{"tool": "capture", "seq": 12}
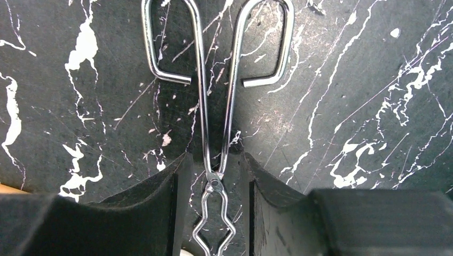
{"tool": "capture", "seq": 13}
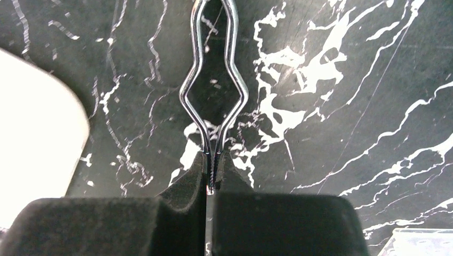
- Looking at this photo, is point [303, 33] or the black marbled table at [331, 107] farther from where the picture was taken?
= black marbled table at [331, 107]
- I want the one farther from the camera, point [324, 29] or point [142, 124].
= point [142, 124]
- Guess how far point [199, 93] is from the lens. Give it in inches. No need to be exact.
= 5
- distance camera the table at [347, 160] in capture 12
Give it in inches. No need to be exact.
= 6
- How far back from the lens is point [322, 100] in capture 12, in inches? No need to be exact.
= 6
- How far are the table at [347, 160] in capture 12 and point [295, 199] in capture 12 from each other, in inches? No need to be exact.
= 4
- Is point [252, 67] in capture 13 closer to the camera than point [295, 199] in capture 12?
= No.
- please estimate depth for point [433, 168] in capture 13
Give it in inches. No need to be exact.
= 6
